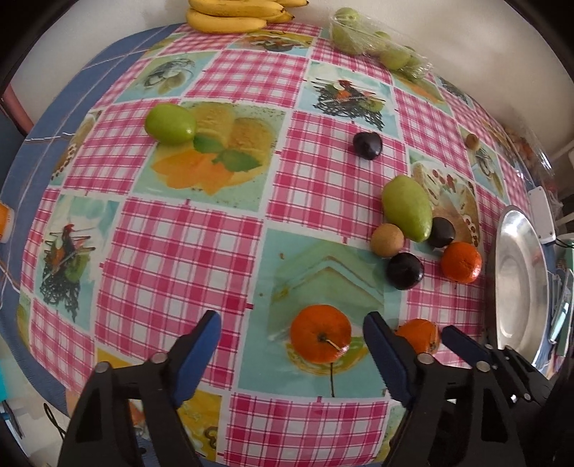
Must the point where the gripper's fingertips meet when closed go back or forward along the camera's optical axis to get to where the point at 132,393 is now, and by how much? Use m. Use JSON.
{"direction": "back", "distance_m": 0.080}

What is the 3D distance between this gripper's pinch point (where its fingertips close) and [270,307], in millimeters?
18

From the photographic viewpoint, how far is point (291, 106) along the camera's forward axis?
186 millimetres

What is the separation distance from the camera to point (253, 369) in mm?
131

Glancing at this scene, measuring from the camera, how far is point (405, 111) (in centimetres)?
21.3

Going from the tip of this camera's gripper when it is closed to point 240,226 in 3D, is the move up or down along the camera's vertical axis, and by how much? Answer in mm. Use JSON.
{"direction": "up", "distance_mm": 54}

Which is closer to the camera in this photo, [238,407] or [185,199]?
[238,407]

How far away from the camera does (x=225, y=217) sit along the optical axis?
153mm

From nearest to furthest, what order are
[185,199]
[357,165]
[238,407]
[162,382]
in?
[162,382] < [238,407] < [185,199] < [357,165]

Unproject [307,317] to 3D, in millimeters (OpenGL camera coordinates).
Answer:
(10, -37, -123)

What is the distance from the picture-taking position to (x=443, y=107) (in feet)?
0.772

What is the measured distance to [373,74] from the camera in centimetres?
22.2

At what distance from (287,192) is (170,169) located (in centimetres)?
10.2

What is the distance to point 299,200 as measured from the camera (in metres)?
0.163

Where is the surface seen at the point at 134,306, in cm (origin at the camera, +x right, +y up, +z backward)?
(-11.4, -3.9, -12.8)

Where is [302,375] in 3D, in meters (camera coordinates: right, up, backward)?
(0.008, -0.084, -0.134)

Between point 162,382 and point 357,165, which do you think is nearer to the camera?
point 162,382

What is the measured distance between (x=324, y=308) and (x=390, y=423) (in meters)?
0.128

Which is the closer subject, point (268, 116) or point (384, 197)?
point (384, 197)

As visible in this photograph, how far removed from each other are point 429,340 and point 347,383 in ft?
0.216

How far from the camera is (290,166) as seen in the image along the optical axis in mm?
169

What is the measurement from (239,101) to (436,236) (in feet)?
0.743

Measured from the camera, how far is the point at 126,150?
155 millimetres

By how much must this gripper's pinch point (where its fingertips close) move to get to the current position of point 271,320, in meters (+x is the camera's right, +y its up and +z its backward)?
(-0.012, -0.010, -0.011)

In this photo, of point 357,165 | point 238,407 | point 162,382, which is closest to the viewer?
point 162,382

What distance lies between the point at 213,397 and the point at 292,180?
17.2 cm

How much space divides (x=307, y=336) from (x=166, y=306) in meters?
0.098
